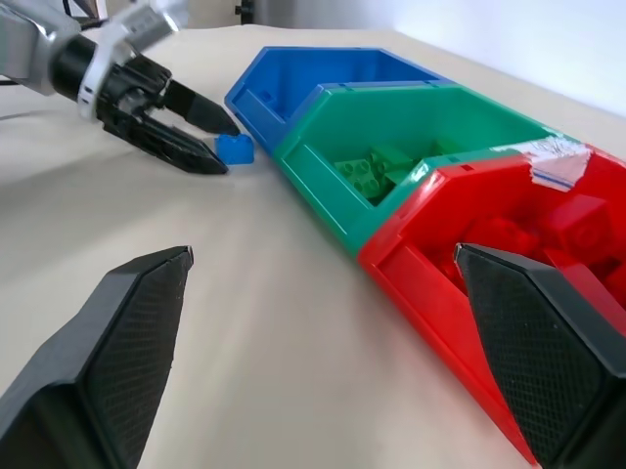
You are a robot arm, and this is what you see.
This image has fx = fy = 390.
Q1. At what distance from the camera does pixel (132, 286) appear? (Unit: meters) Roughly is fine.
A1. 0.07 m.

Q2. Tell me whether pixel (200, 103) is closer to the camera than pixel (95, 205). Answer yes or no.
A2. No.

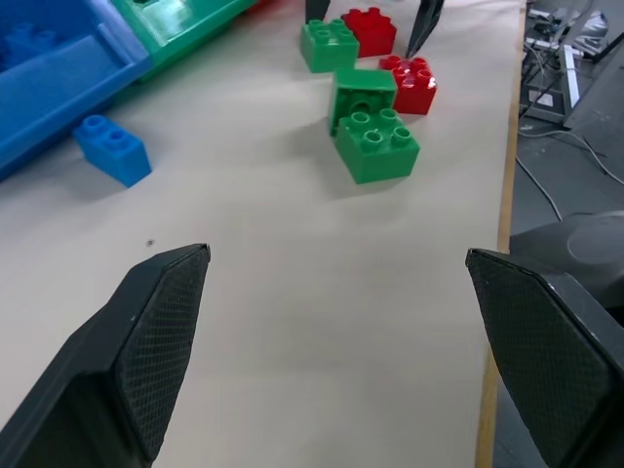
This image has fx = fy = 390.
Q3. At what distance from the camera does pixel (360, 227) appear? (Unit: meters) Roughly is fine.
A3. 0.17 m.

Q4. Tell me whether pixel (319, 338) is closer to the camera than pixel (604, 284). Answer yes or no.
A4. Yes.

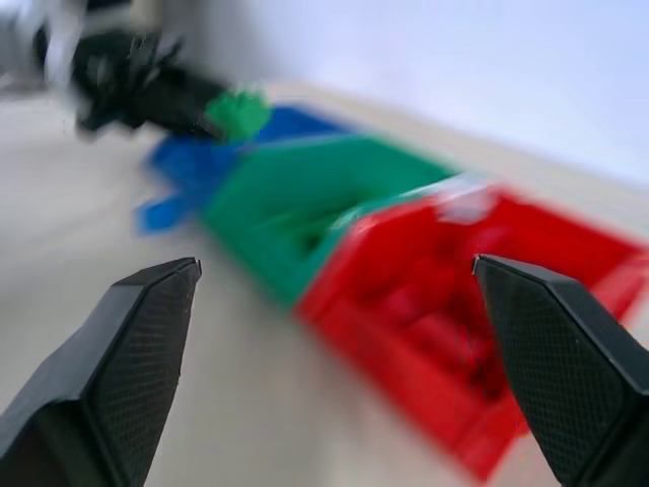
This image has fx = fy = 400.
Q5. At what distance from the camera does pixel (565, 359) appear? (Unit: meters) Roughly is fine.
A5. 0.07 m.

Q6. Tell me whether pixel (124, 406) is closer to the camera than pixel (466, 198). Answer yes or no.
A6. Yes.

